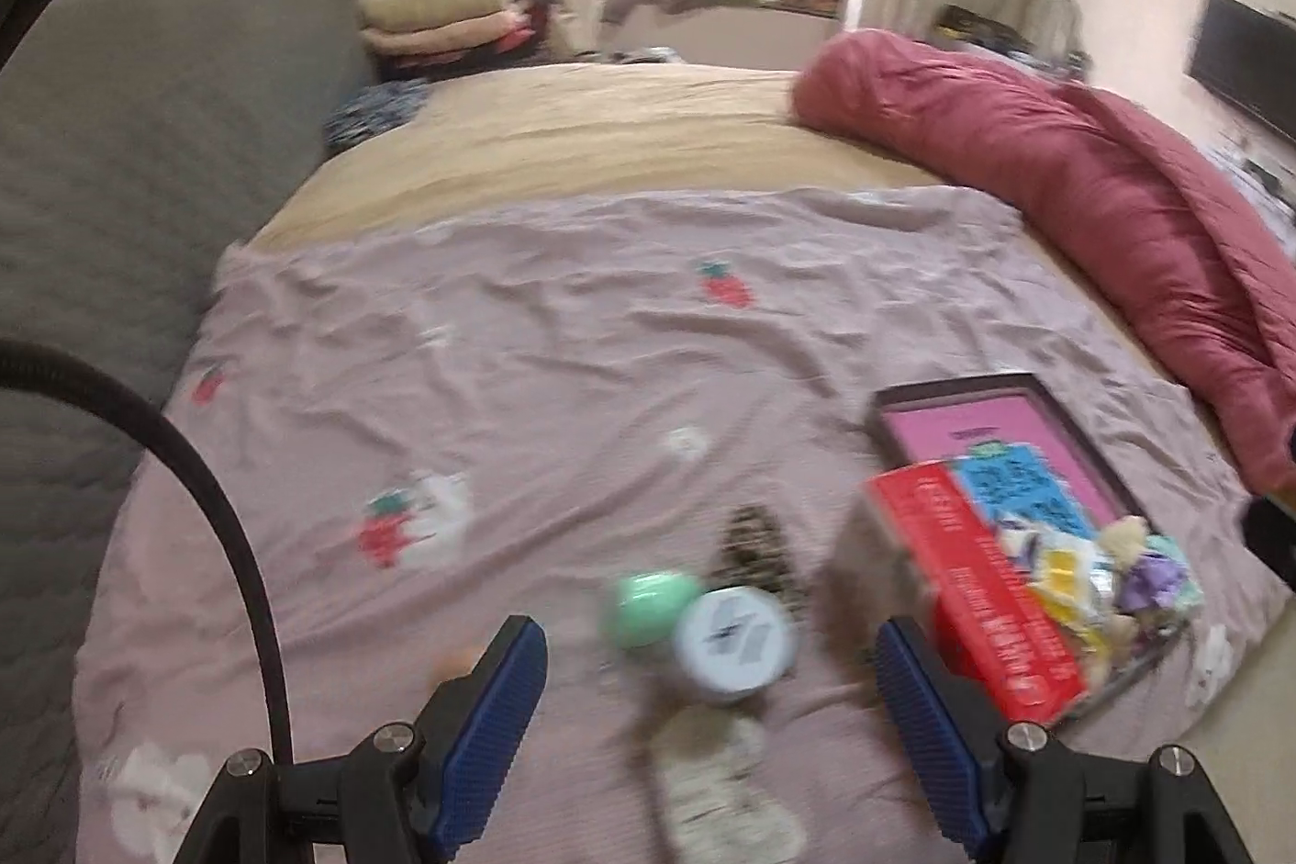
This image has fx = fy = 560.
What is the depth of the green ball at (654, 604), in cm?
32.5
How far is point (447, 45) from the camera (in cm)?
122.9
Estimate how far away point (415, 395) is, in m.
0.441
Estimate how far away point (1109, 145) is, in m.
0.687
